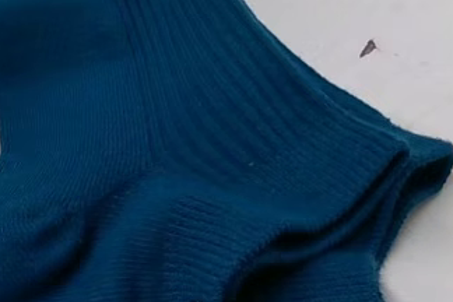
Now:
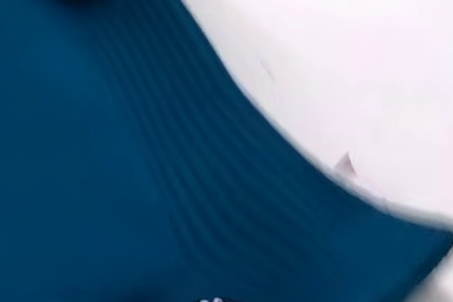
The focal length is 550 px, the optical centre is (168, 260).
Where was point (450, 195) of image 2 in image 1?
out of view
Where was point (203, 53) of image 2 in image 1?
out of view
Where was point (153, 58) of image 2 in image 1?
out of view
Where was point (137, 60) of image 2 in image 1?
out of view
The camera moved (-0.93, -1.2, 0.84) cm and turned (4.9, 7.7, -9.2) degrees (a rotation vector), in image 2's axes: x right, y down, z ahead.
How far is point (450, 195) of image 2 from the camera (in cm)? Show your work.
Same point in image 1: out of view, so can't triangulate
Estimated depth ≈ 14.4 cm
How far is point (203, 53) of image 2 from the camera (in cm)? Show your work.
Same point in image 1: out of view, so can't triangulate
Estimated depth ≈ 15.7 cm
